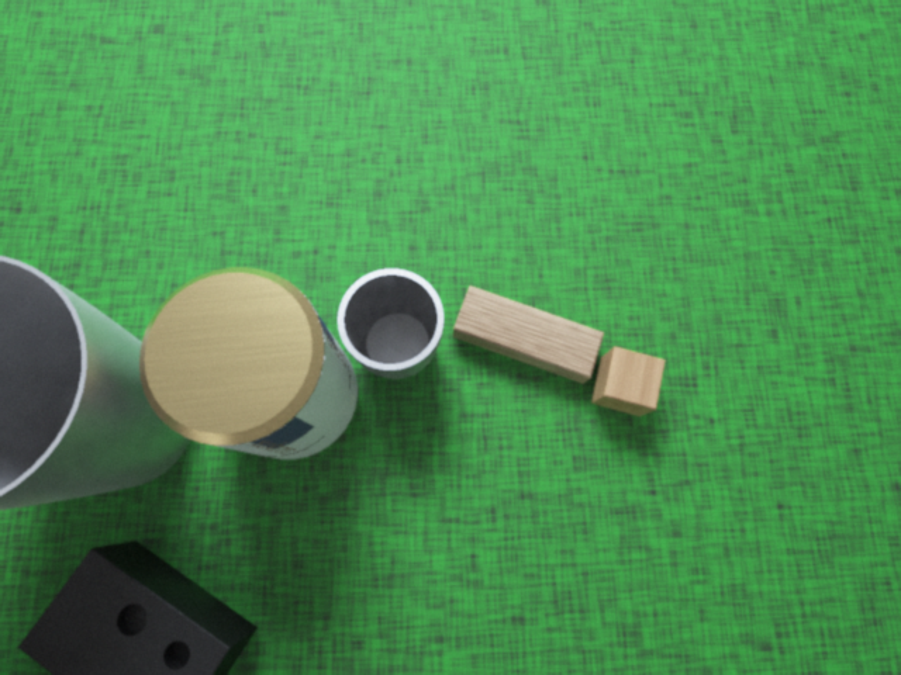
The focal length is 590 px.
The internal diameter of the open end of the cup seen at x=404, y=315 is 47 mm.
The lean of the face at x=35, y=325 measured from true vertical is 5°.
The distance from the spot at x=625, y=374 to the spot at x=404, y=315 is 129 mm.
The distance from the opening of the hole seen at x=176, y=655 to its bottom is 11 mm.
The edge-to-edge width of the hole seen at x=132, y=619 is 14 mm.
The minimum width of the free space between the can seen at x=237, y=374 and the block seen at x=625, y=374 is 135 mm.
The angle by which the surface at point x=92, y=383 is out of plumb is 2°.
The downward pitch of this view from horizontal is 75°.
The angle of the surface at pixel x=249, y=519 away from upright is 90°.
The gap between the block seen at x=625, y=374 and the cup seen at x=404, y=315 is 93 mm.
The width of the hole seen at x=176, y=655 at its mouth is 12 mm.
